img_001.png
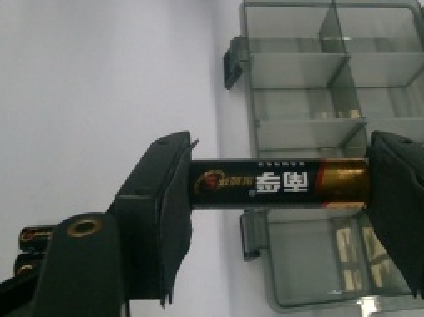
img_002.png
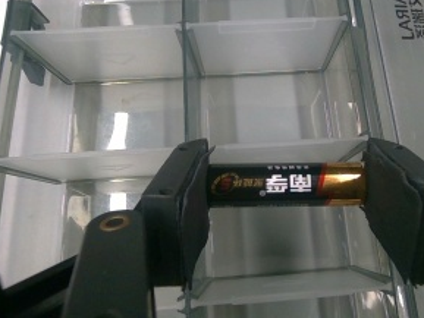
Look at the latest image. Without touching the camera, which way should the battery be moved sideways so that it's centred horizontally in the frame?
left

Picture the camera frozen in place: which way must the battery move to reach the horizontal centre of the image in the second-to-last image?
left

